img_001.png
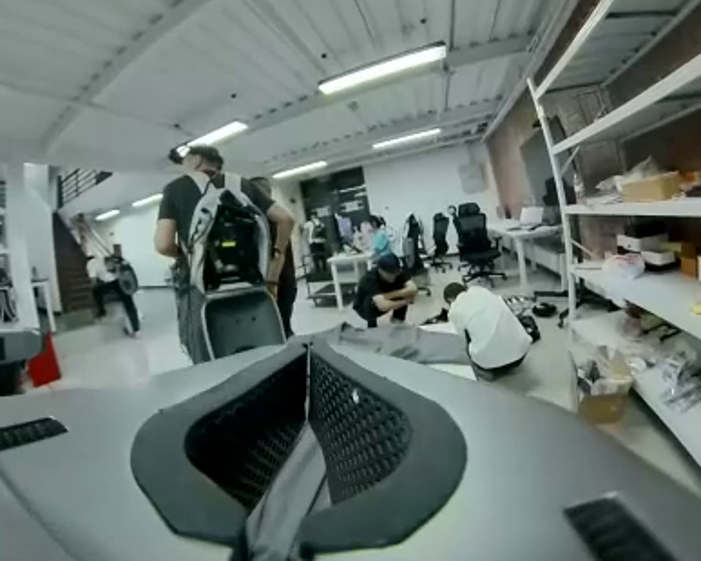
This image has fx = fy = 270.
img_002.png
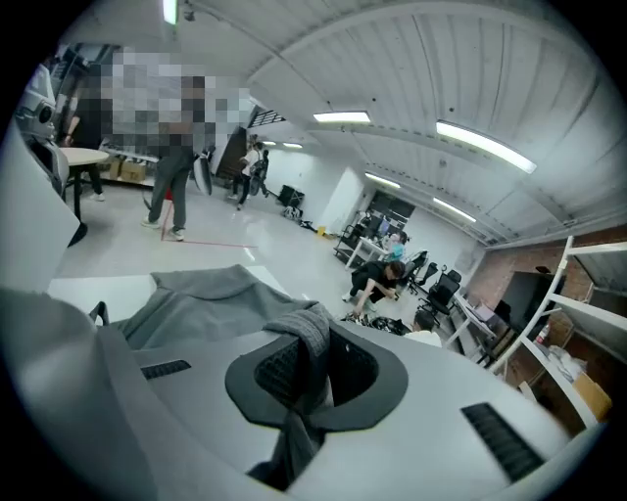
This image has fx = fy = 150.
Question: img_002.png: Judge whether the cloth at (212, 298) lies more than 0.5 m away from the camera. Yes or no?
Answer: no

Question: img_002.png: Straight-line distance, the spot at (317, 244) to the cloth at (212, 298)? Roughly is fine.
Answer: Around 3.6 m.

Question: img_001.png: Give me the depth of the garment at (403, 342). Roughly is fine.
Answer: It's roughly 0.9 m from the lens.

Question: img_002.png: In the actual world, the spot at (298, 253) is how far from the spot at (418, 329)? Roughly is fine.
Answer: My estimate is 2.1 m.

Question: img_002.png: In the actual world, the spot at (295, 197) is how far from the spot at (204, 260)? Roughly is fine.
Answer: Estimated: 4.1 m.

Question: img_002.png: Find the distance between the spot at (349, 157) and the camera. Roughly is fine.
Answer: Roughly 4.1 m from the viewpoint.

